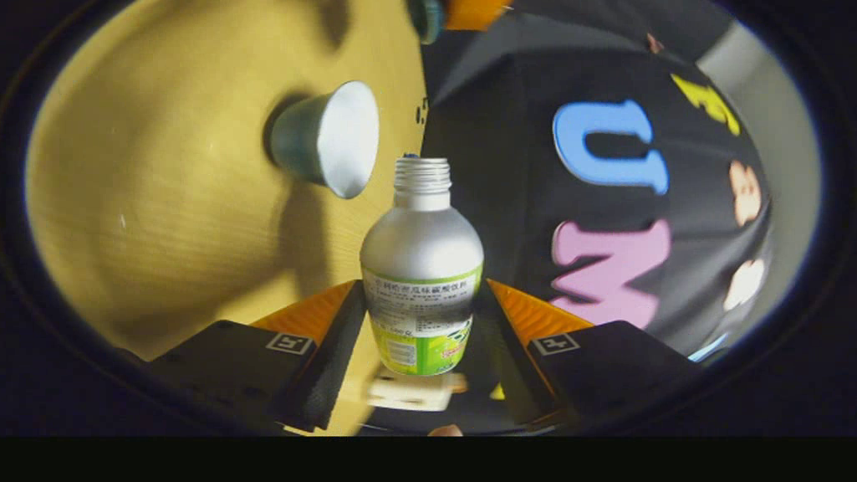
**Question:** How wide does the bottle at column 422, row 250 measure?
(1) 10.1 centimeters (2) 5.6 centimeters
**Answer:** (2)

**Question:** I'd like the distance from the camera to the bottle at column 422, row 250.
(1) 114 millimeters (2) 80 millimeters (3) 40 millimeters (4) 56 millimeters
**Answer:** (1)

